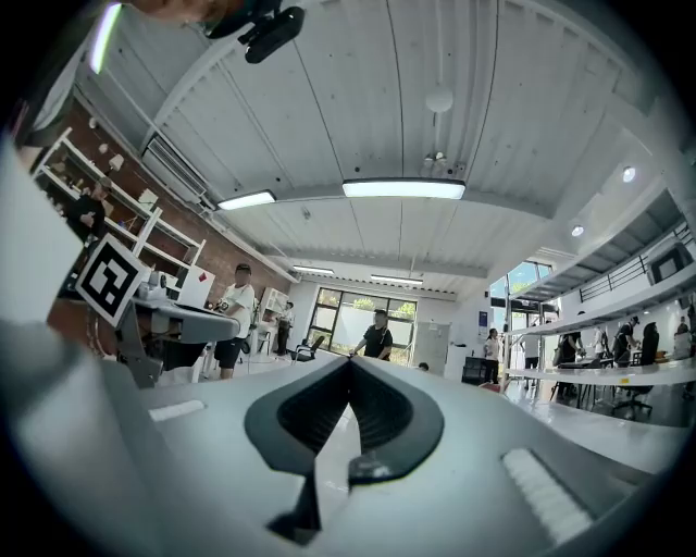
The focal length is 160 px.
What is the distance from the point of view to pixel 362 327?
5106 mm

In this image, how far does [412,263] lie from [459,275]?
106.2 cm

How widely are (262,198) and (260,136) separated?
30.03 inches

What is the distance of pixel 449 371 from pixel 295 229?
16.520 feet

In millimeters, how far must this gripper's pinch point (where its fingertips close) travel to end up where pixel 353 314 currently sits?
5349

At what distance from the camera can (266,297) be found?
181.24 inches

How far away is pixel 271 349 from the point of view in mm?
4266

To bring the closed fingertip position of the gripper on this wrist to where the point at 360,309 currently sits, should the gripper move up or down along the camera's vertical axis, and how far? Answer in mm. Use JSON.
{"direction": "down", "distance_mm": 1078}

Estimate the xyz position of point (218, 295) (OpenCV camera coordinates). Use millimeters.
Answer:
(-3133, 476, 3213)

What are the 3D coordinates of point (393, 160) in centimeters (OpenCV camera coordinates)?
(42.8, -118.0, 145.8)

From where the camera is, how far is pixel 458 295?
4.388 metres

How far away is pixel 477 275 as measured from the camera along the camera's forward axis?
2.865 meters

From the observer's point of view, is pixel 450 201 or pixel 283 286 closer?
pixel 450 201

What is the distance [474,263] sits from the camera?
2825mm

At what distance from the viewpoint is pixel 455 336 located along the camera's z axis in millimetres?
4117

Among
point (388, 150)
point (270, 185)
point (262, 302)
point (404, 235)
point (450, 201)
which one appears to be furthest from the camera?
point (262, 302)

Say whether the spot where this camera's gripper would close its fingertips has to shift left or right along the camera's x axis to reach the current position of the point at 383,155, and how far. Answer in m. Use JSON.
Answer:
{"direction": "right", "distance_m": 0.329}

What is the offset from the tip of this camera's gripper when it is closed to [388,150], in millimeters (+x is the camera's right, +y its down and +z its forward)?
(375, -1282, 1263)

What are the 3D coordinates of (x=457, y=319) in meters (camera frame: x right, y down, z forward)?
(3.171, 1.325, 4.331)

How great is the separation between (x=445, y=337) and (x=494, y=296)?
242.1 cm

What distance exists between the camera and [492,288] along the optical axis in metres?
4.452

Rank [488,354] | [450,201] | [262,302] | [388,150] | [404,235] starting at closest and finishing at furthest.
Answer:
1. [388,150]
2. [450,201]
3. [404,235]
4. [488,354]
5. [262,302]

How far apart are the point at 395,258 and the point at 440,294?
2.394 meters

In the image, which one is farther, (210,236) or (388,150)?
(210,236)

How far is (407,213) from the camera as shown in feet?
7.028

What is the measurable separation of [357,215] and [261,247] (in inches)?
128.06

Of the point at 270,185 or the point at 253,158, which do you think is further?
the point at 270,185
